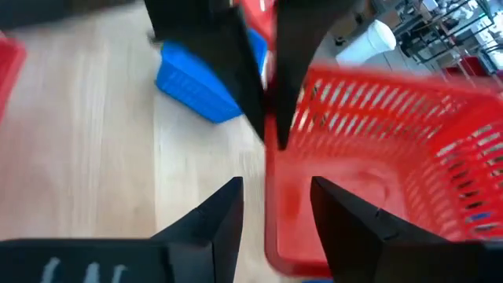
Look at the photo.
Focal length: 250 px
> how much do i slide the jaws over and up or down so they're lined up on the blue basket seen at (187,81)
A: right 0.08 meters, up 0.02 meters
B: left 0.08 meters, down 0.02 meters
C: left 0.08 meters, up 0.02 meters
D: right 0.08 meters, down 0.02 meters
C
> What is the distance that the fingertips are from the red basket seen at (397,136)?
A: 0.48 meters
B: 0.07 meters
C: 0.25 meters
D: 0.13 meters
D
> How far past the fingertips, in the pointing direction, is the blue basket seen at (187,81)?
A: 0.33 meters
B: 0.17 meters
B
